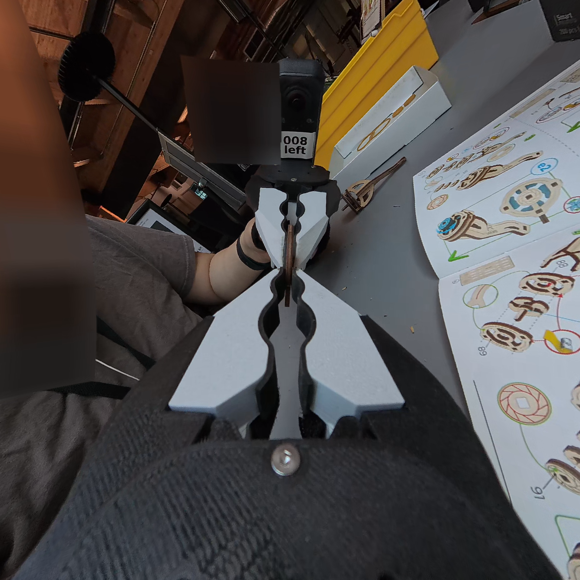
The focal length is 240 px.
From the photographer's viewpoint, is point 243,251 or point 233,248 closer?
point 243,251

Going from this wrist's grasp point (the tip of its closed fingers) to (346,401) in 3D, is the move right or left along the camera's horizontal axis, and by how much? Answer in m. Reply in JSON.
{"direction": "right", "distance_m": 0.017}

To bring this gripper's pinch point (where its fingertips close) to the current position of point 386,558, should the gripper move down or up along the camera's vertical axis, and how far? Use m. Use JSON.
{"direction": "down", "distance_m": 0.056}

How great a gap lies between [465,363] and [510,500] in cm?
4.9

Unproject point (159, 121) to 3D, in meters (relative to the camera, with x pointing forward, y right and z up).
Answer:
(4.668, -2.506, 3.236)

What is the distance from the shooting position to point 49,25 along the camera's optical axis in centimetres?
279.1

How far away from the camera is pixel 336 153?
490 millimetres

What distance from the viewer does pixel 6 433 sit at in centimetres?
22.0

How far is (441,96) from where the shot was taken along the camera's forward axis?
27.9 centimetres

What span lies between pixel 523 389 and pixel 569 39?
29.2 centimetres

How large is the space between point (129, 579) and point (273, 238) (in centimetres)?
16.7

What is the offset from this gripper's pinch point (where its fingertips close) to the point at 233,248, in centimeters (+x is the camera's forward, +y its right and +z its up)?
(28.3, -10.0, 6.1)

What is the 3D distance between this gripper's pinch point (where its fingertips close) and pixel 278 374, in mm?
126

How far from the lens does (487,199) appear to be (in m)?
0.145

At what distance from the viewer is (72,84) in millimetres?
1404

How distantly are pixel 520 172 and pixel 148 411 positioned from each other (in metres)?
0.207

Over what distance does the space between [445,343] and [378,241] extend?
13.1 cm

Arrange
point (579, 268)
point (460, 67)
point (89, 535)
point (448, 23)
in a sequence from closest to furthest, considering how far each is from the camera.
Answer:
1. point (89, 535)
2. point (579, 268)
3. point (460, 67)
4. point (448, 23)

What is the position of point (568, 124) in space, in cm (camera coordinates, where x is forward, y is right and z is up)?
(13.2, 15.1, 8.9)

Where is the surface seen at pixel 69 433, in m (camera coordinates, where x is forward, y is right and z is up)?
(0.250, -0.226, -0.147)

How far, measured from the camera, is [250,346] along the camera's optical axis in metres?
0.082

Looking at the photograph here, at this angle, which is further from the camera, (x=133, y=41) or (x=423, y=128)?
(x=133, y=41)

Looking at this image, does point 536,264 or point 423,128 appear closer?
point 536,264

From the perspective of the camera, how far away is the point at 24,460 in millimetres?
220

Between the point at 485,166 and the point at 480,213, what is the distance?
45 millimetres

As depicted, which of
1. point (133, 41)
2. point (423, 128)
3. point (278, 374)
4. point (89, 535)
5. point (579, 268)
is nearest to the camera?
point (89, 535)

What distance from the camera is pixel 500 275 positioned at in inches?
4.88
